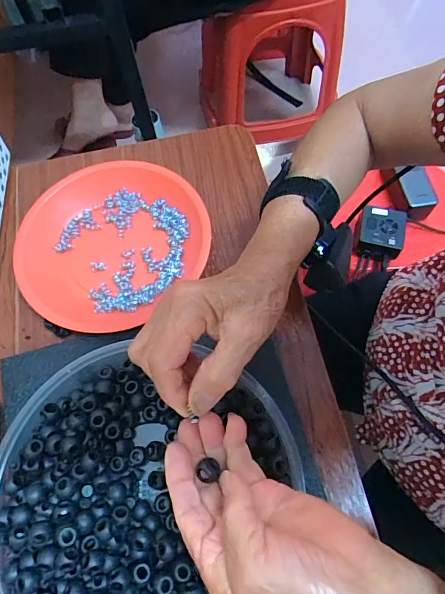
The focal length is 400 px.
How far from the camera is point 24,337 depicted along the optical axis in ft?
1.31

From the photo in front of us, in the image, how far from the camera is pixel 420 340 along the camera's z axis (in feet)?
1.21

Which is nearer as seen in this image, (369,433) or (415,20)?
(369,433)

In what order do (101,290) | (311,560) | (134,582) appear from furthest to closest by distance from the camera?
(101,290)
(134,582)
(311,560)

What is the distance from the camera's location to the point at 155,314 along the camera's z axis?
27.7 cm

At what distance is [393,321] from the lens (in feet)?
1.34

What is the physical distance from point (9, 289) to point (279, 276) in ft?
1.01

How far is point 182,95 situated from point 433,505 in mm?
1588

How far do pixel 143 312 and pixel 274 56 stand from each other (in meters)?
1.18

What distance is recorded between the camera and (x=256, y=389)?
32.7cm

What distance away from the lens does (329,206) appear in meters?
0.32

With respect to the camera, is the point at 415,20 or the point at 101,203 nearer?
the point at 101,203

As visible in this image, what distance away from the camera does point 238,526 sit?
0.716ft

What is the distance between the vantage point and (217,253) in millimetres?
430

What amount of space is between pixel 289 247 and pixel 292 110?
1067 millimetres

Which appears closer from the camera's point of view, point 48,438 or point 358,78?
point 48,438

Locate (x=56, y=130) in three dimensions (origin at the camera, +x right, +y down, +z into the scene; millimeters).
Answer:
(-502, -502, 1203)

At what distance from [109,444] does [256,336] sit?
0.554 feet

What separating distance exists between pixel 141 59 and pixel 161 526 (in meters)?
1.50

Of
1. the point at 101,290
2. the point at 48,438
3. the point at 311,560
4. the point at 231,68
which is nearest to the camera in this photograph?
the point at 311,560

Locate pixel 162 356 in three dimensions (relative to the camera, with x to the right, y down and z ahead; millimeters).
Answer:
(-37, 36, 241)

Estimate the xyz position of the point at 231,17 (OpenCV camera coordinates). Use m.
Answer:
(0.018, -0.537, 0.765)

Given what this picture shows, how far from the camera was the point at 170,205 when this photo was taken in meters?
0.43
